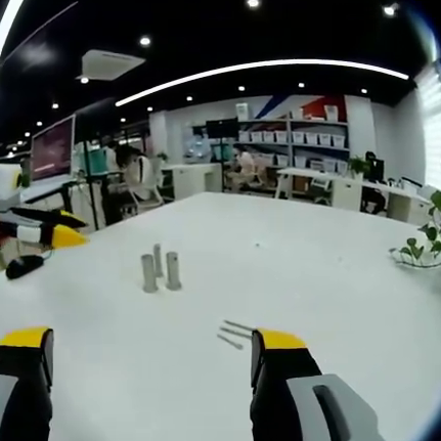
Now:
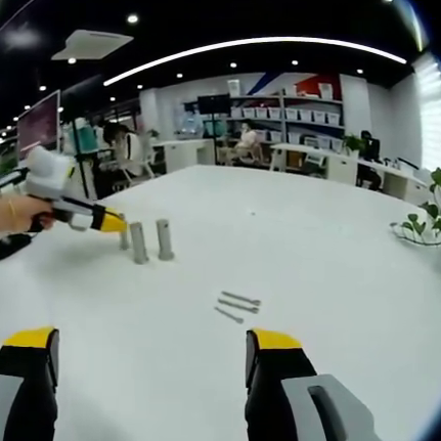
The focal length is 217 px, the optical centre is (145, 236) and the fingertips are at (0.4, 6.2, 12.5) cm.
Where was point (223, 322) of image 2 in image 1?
[224, 349]
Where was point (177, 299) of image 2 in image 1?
[182, 326]
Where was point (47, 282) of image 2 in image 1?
[60, 305]
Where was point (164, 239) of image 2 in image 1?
[172, 271]
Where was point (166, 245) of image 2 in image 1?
[174, 275]
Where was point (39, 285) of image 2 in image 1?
[52, 307]
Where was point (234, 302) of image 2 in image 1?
[236, 330]
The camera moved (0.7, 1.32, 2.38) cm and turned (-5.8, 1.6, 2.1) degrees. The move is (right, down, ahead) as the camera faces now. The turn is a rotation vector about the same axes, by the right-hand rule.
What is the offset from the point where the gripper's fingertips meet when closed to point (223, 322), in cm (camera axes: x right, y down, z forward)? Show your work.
In image 1: (224, 349)
Lens distortion: too large to triangulate
Depth by eye ≈ 21.5 cm
Right of the camera ≈ 8.5 cm
Down from the camera ≈ 9.4 cm
From the fingertips = (right, down, depth) - fingertips = (8.5, 9.4, 21.5) - (0.4, 6.2, 12.5) = (8.1, 3.2, 9.0) cm
Between the fingers? no
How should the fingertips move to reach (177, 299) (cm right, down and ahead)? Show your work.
In image 1: (182, 326)
Lens distortion: small
Corrected for the turn = (182, 326) rotated by (5.8, -1.6, -2.1) degrees = (177, 300)
Disparity in y = 300 - 299 = 1 px, too small to triangulate
Depth by eye ≈ 26.1 cm
Right of the camera ≈ 4.0 cm
Down from the camera ≈ 7.8 cm
From the fingertips = (right, down, depth) - fingertips = (4.0, 7.8, 26.1) - (0.4, 6.2, 12.5) = (3.6, 1.6, 13.6) cm
Between the fingers? no
